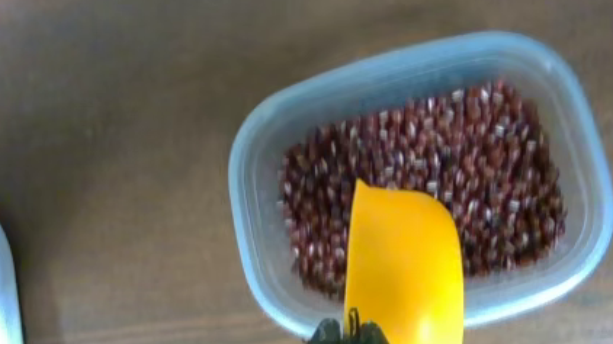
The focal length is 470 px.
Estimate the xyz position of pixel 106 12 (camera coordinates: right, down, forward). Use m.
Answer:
(-0.143, -0.116, 0.356)

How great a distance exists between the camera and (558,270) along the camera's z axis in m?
0.183

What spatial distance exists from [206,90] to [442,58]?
0.173 meters

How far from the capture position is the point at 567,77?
0.598 ft

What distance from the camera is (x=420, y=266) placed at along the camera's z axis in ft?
0.359

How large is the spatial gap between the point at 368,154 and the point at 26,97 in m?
0.274

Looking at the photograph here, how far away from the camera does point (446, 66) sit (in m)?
0.208

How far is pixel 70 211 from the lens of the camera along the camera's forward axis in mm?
343

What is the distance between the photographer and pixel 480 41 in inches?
7.73

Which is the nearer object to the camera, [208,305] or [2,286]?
[208,305]

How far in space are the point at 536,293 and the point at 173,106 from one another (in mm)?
252

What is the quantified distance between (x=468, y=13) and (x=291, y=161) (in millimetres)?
141

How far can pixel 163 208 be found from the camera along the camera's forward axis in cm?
32.1

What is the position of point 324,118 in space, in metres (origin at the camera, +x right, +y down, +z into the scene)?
(0.010, -0.027, 0.237)

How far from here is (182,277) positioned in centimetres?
31.0

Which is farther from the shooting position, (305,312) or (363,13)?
(363,13)

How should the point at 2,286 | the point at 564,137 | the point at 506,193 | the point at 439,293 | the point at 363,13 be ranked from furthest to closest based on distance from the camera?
1. the point at 2,286
2. the point at 363,13
3. the point at 506,193
4. the point at 564,137
5. the point at 439,293

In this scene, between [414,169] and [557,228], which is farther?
[414,169]

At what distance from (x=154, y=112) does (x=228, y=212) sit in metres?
0.089

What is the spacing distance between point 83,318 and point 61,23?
0.214 metres

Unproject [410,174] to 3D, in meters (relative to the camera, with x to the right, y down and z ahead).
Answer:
(0.052, 0.001, 0.231)

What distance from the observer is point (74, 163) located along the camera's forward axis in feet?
1.139

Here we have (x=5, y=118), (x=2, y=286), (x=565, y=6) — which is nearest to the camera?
(x=565, y=6)
